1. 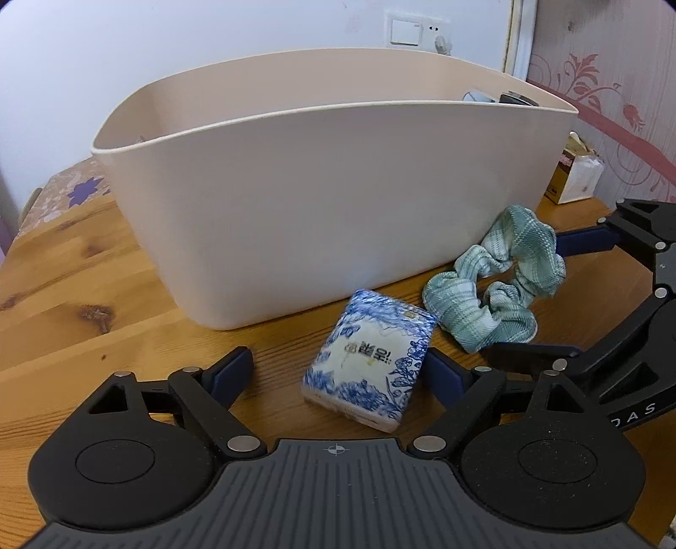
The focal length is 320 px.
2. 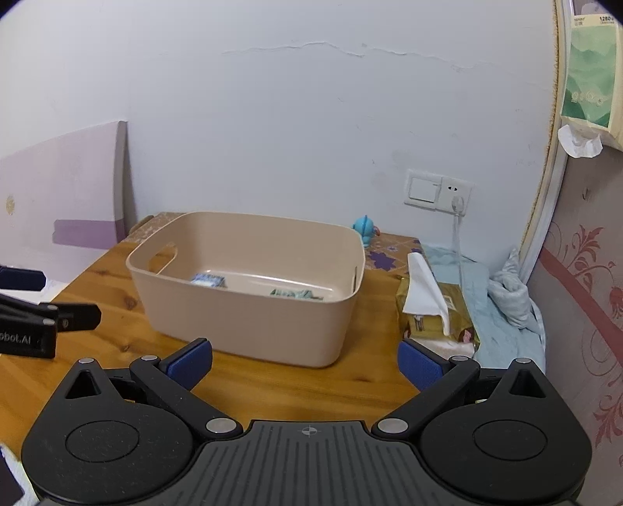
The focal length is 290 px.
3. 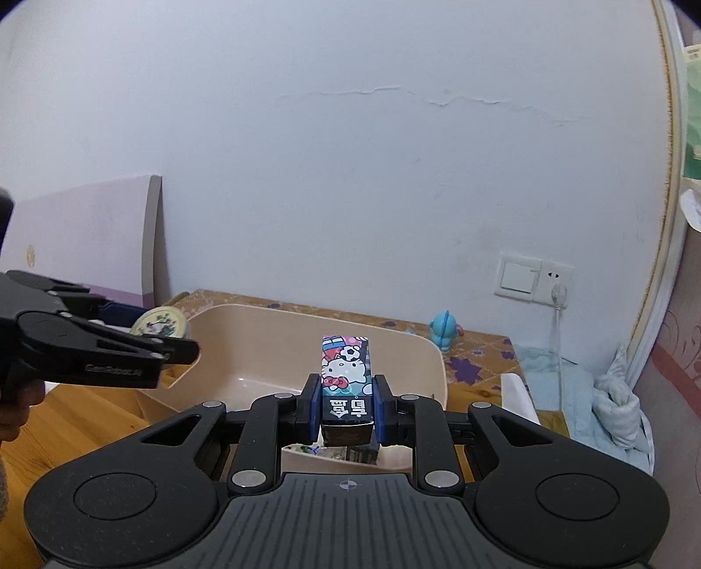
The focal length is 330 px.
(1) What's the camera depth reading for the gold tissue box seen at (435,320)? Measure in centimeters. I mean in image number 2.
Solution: Its depth is about 34.3 centimetres.
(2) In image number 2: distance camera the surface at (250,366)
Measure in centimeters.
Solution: Roughly 34.9 centimetres.
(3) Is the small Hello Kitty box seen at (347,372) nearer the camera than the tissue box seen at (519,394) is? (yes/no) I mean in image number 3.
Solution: Yes.
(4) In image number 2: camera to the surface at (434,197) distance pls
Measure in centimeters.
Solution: Close to 66.7 centimetres.
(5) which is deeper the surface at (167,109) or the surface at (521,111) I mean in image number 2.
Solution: That would be the surface at (167,109).
